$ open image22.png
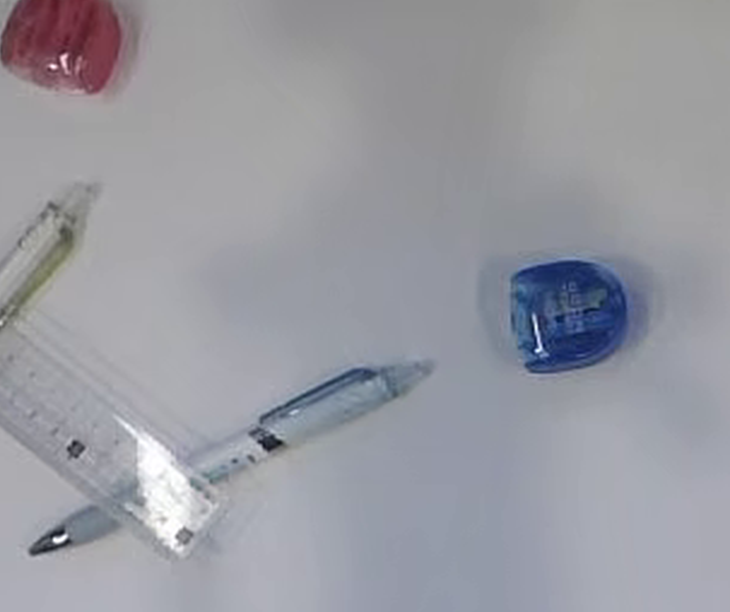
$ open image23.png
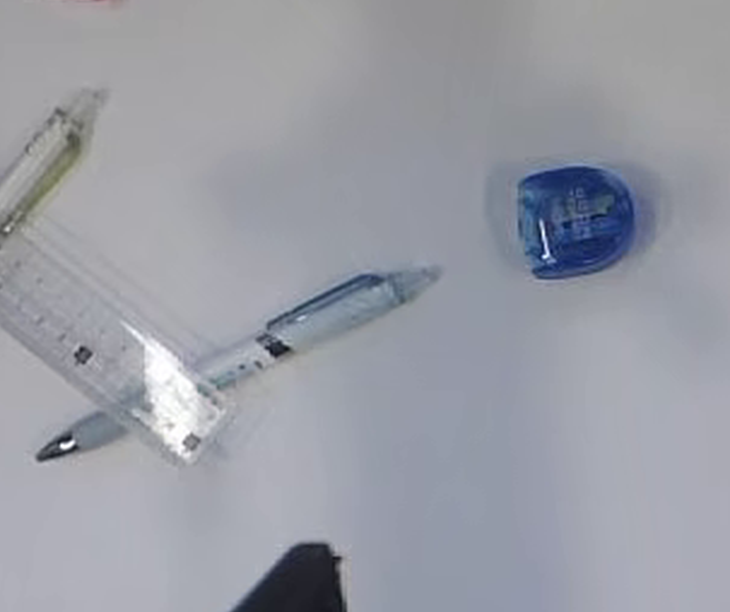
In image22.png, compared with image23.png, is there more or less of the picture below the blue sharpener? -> less
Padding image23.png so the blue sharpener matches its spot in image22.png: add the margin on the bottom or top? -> top
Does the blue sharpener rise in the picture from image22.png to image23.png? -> yes
